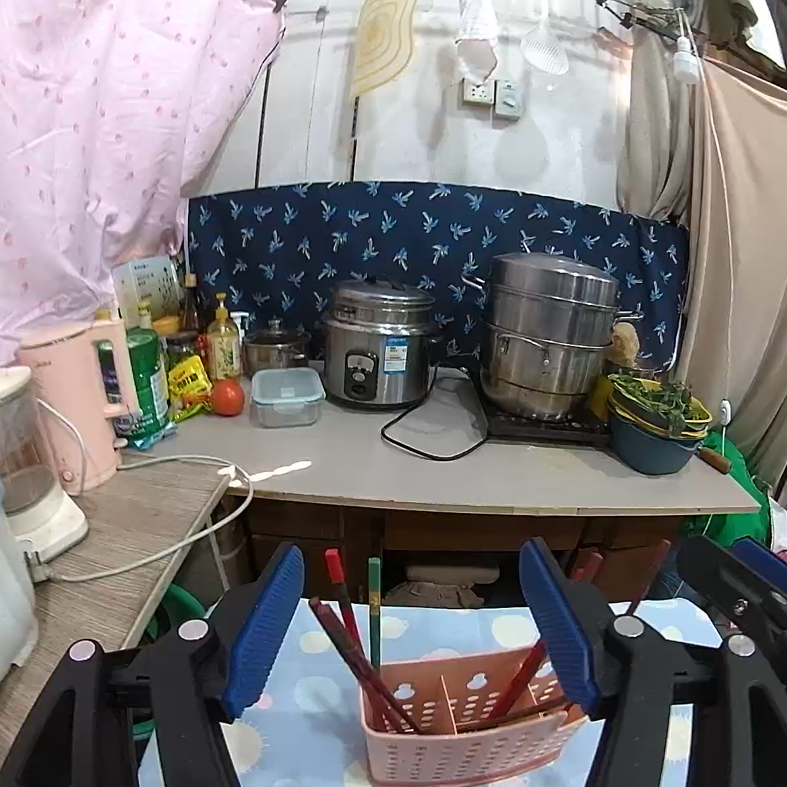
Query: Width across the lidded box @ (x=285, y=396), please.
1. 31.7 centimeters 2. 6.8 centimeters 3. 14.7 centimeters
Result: 3.
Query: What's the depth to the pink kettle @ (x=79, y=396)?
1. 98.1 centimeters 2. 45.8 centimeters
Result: 2.
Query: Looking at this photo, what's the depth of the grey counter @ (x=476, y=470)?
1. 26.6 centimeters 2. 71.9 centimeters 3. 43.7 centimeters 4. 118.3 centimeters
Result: 2.
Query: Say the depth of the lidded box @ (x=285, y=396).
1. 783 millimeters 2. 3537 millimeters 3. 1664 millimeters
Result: 1.
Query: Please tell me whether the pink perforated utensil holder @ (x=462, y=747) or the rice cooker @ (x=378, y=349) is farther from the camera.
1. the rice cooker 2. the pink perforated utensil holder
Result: 1.
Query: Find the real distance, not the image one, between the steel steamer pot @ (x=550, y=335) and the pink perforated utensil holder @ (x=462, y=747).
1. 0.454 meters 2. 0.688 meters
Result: 2.
